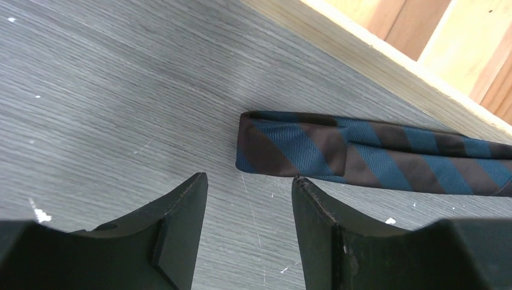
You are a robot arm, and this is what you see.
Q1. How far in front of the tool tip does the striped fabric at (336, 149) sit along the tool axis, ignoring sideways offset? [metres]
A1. roughly 0.032 metres

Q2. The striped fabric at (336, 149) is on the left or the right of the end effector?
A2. right

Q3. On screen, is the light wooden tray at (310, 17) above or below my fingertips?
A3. above

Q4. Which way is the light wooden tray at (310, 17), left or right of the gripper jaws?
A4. right

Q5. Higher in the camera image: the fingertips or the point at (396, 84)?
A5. the point at (396, 84)

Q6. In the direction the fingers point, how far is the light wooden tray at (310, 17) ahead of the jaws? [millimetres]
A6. roughly 72 millimetres

